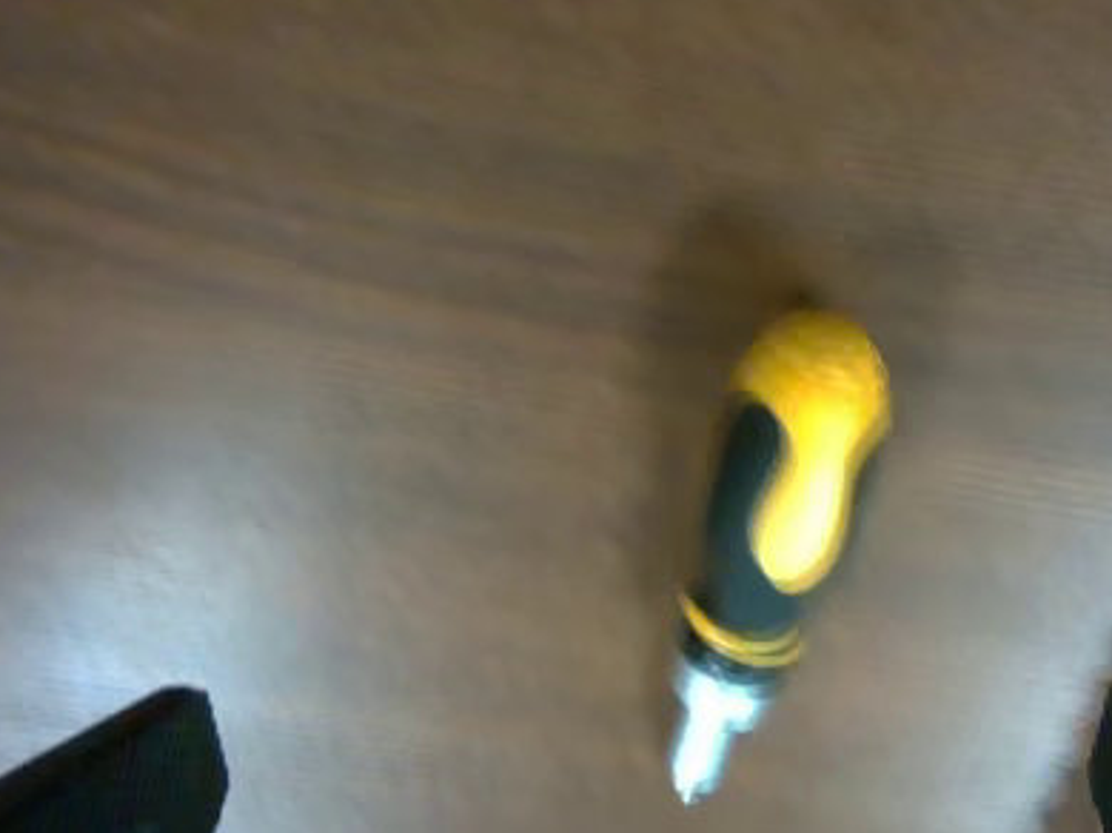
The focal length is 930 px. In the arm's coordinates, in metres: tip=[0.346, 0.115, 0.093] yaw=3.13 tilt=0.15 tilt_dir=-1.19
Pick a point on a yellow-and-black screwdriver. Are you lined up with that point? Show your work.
Yellow-and-black screwdriver: at (811, 386)
Spot straight below the gripper: (690, 411)
Offset right in the picture ≈ 0.022 m
Offset up in the picture ≈ 0.014 m
Picture right, in the arm's axes = (cos(yaw), sin(yaw)) = (cos(3.13), sin(3.13)) = (-1.000, 0.012)
Picture up, in the arm's axes = (-sin(yaw), cos(yaw)) = (-0.012, -1.000)
Move = offset right × picture right + offset up × picture up = 0.022 × (-1.000, 0.012) + 0.014 × (-0.012, -1.000) = (-0.022, -0.014) m
Goal = tip + move = (0.346, 0.115) + (-0.022, -0.014) = (0.324, 0.101) m
Distance to move = √((-0.022)² + (-0.014)²) = 0.026 m
Lined up (within 0.02 m)? 0.026 ≥ 0.02, so no
